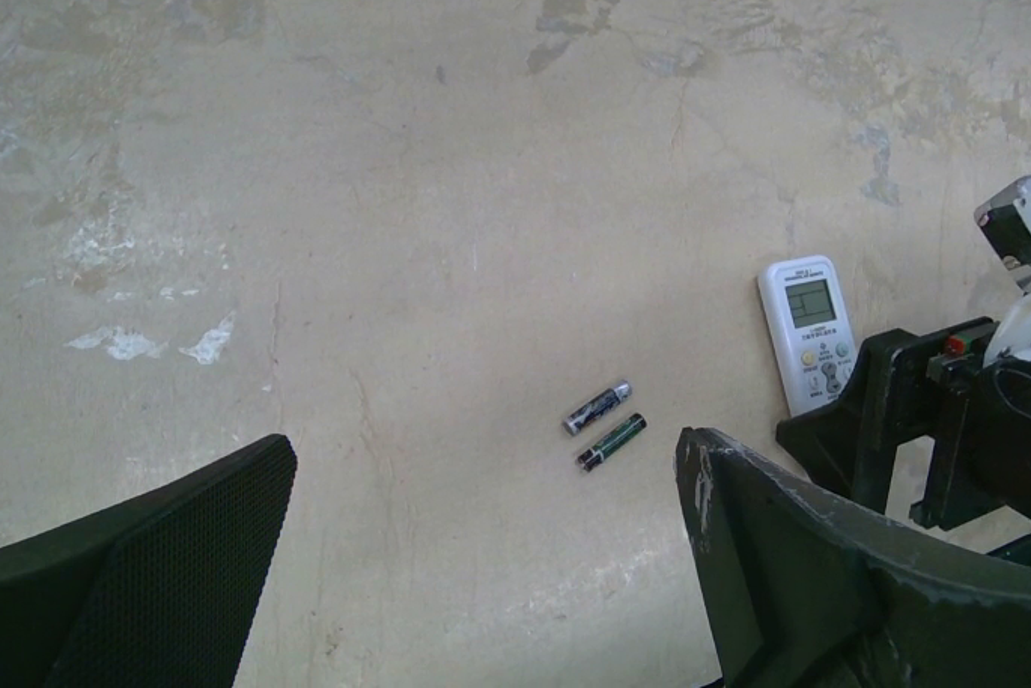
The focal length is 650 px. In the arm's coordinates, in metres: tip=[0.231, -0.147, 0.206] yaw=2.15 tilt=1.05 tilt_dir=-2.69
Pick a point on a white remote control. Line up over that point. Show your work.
White remote control: pixel (816, 350)
Spot straight below the gripper: (423, 449)
Error right in the picture ≈ 0.224 m
Error up in the picture ≈ 0.059 m
Picture right, in the arm's axes = (cos(yaw), sin(yaw)) = (cos(2.15), sin(2.15)) = (-0.547, 0.837)
Picture up, in the arm's axes = (-sin(yaw), cos(yaw)) = (-0.837, -0.547)
Move = error right × picture right + error up × picture up = 0.224 × (-0.547, 0.837) + 0.059 × (-0.837, -0.547) = (-0.172, 0.155) m
New position = tip + move = (0.231, -0.147) + (-0.172, 0.155) = (0.059, 0.008) m
Length of the move = √((-0.172)² + 0.155²) = 0.232 m
Already lined up (within 0.02 m)? 0.232 ≥ 0.02, so no
